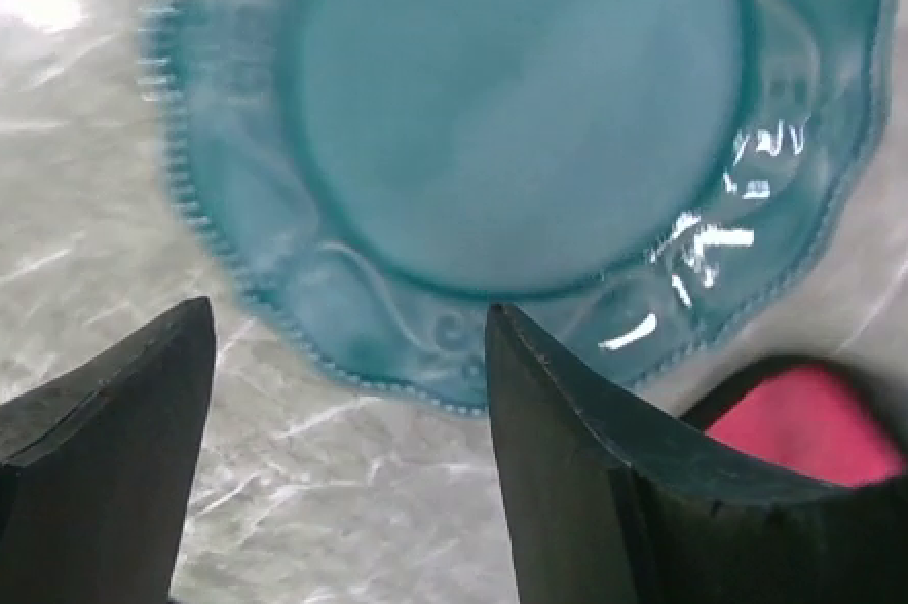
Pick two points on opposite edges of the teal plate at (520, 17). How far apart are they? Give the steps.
Actual span ≈ 20.7 cm
Edge pixels: (157, 71), (884, 71)
Span in pixels = 884 - 157 = 727 px
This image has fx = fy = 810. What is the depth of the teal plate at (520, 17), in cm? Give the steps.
Depth = focal length × actual span / span in pixels = 810 × 20.7 / 727 = 23.1 cm
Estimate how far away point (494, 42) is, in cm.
24.0
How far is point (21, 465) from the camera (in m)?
0.07
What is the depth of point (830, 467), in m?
0.27
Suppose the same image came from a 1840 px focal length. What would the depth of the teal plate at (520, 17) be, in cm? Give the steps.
Depth = focal length × actual span / span in pixels = 1840 × 20.7 / 727 = 52.4 cm
